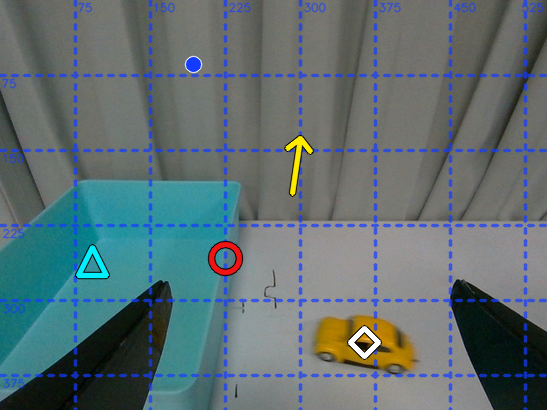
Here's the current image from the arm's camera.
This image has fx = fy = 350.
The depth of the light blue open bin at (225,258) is 381 mm.
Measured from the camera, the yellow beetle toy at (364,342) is 352 mm away.
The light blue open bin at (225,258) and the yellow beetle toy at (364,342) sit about 171 mm from each other.
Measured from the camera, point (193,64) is 447 mm away.
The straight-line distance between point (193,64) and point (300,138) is 178 mm.
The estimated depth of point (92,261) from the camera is 500 mm.
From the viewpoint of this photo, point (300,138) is 513 mm away.
